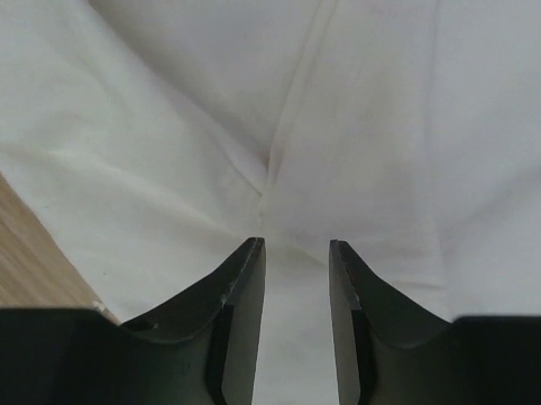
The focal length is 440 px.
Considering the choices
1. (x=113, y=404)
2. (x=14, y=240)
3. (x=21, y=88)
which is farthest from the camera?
(x=14, y=240)

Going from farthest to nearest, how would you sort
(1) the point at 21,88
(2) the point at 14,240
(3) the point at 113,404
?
(2) the point at 14,240 > (1) the point at 21,88 > (3) the point at 113,404

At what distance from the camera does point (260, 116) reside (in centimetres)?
18.7

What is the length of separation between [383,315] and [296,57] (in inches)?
5.20

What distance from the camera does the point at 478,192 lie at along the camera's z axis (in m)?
0.196

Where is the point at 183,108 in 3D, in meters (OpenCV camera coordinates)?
(-0.033, -0.036, 0.169)

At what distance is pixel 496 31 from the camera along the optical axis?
0.604 ft

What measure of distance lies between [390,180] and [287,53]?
71 mm

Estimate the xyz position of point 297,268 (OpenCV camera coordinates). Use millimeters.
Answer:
(13, 30, 199)

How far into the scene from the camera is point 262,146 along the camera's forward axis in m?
0.189

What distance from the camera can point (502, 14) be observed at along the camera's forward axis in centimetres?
18.3

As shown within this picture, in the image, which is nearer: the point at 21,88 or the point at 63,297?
the point at 21,88

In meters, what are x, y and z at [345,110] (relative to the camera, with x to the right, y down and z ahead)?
(0.032, -0.040, 0.188)

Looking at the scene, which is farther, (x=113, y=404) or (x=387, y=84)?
(x=387, y=84)

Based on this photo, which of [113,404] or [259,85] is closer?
[113,404]

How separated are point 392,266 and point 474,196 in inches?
1.95

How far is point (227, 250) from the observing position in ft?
0.643

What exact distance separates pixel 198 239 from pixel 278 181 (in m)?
0.043

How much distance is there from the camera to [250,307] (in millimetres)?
114

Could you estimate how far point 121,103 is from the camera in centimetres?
17.0

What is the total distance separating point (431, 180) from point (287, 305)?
87mm

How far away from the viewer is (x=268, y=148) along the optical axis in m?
0.189

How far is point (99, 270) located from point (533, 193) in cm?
20.0
